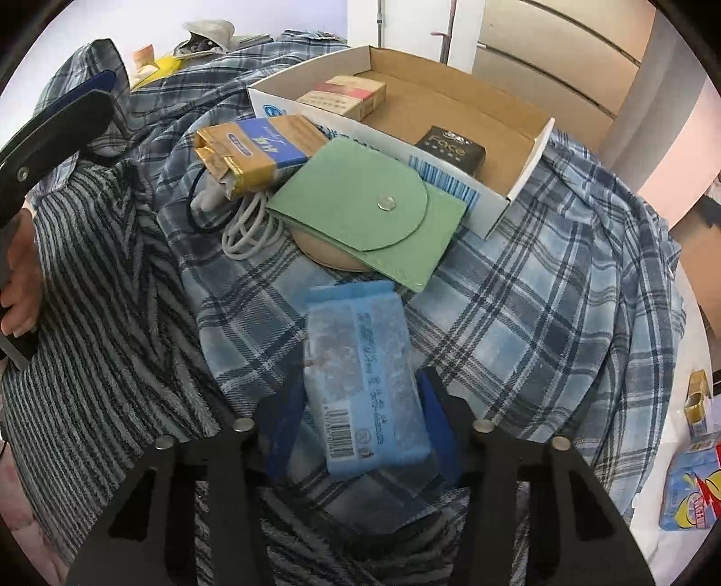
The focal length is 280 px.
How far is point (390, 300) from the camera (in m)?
0.117
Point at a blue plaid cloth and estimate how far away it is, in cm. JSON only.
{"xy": [554, 322], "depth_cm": 14.1}
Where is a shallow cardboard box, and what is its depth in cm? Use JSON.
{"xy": [426, 94], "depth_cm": 24.3}
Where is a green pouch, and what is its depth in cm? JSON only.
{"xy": [354, 198], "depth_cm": 14.1}
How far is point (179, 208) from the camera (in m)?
0.160
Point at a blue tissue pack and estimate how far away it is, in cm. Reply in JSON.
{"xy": [361, 391], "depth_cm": 10.0}
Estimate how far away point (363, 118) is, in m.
0.215
